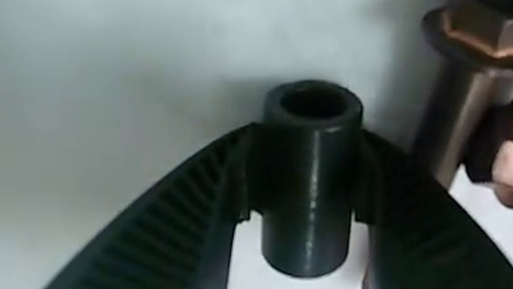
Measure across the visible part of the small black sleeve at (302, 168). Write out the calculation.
Real span ≈ 4.2 cm
Opposite edges: (293, 276), (311, 81)
Apparent span = √((311 - 293)² + (276 - 81)²) = 196 px
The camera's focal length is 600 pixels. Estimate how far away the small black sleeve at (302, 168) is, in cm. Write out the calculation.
Distance from the camera = focal length · real span / apparent span = 600 · 4.2 / 196 = 12.9 cm
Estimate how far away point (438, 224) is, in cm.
10.1
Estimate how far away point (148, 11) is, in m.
0.13
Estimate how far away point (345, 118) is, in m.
0.12
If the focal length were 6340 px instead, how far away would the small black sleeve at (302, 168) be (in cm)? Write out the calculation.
Distance from the camera = focal length · real span / apparent span = 6340 · 4.2 / 196 = 135.9 cm
